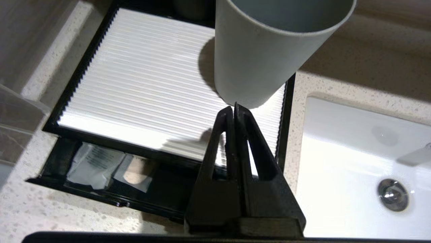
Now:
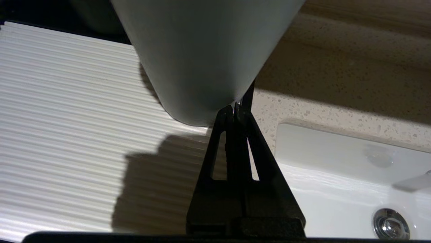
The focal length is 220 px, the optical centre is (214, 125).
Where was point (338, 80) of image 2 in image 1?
[356, 64]
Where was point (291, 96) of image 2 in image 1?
[318, 74]
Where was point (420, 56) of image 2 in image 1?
[426, 46]
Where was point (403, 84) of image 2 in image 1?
[410, 69]
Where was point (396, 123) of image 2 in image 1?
[402, 99]
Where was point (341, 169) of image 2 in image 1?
[353, 142]
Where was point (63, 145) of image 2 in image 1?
[170, 92]
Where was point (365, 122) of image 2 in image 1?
[376, 97]
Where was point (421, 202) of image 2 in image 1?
[420, 175]
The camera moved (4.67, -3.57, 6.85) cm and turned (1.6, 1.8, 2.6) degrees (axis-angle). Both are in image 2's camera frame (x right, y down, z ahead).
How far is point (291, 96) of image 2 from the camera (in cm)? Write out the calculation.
In image 1: (318, 74)
Lens distortion: small
With the camera's turn undone = (318, 74) rotated by (-1.6, -1.8, -2.6) degrees = (307, 77)
Disparity in y = 77 - 96 = -19 px
Pixels from centre = 77 - 125 = -48 px
Depth = (focal length × move down - pixels from centre × move ahead) / disparity = (220 × (-3.57) - (-48) × 6.85) / (-19) = (-785.4 - (-328.8)) / (-19) = -456.6 / (-19) = 24.0 cm
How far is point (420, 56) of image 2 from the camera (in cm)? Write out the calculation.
In image 1: (426, 46)
Lens distortion: small
With the camera's turn undone = (426, 46) rotated by (-1.6, -1.8, -2.6) degrees = (408, 46)
Disparity in x = 408 - 420 = -12 px
Pixels from centre = 408 - 214 = 194 px
Depth = (focal length × move right - pixels from centre × move ahead) / disparity = (220 × 4.67 - 194 × 6.85) / (-12) = (1027.4 - 1328.9) / (-12) = -301.5 / (-12) = 25.1 cm
